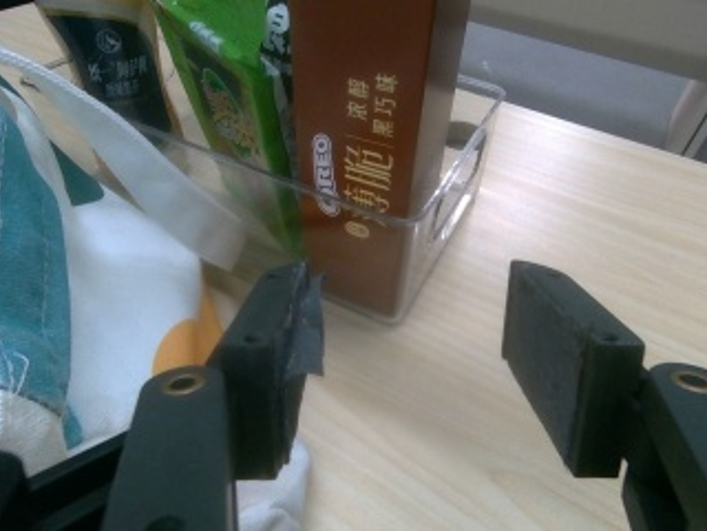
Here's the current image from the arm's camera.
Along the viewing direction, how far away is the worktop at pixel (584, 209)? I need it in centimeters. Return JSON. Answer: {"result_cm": 34.9}
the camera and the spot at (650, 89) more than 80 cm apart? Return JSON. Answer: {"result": true}
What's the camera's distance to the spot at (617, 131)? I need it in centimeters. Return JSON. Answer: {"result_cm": 169.5}
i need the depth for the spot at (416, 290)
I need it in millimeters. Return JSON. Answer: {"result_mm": 280}
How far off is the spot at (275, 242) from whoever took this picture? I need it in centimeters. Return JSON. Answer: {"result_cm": 27.6}
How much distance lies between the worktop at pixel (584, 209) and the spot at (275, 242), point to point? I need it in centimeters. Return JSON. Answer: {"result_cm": 22.9}
